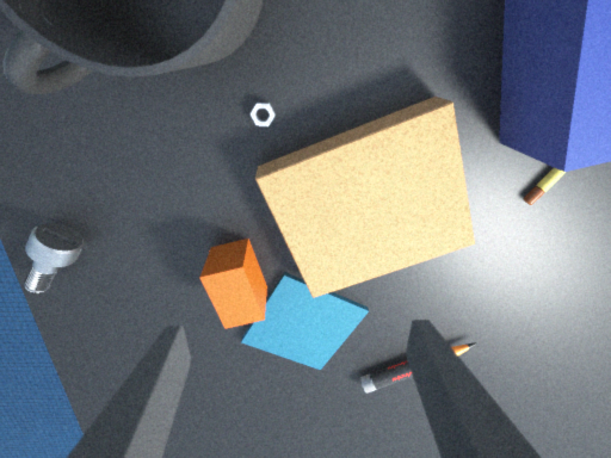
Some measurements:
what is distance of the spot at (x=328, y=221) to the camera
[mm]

223

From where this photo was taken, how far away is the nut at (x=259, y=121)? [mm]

210

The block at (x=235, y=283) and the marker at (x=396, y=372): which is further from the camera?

marker

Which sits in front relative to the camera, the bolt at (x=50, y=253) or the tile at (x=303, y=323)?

bolt

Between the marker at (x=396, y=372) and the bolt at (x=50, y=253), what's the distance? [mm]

297

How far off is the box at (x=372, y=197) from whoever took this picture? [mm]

216

